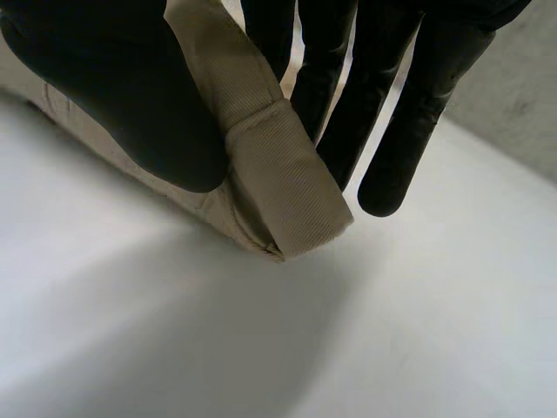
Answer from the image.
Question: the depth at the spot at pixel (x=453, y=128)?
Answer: The estimated depth of the spot at pixel (x=453, y=128) from the camera is 59.3 centimeters.

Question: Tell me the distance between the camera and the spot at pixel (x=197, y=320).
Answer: The spot at pixel (x=197, y=320) appears at a camera distance of 26.1 centimeters.

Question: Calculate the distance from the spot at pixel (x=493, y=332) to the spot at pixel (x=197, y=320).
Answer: The vector from the spot at pixel (x=493, y=332) to the spot at pixel (x=197, y=320) has a length of 28.1 centimeters.

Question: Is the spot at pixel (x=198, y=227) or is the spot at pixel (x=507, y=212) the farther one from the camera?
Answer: Looking at the spot at pixel (x=198, y=227) and the spot at pixel (x=507, y=212), the one further back is the spot at pixel (x=507, y=212).

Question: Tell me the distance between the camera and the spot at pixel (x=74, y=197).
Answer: The spot at pixel (x=74, y=197) sits 29.6 centimeters from the camera.

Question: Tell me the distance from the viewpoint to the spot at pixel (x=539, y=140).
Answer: The camera is separated from the spot at pixel (x=539, y=140) by 55.1 centimeters.

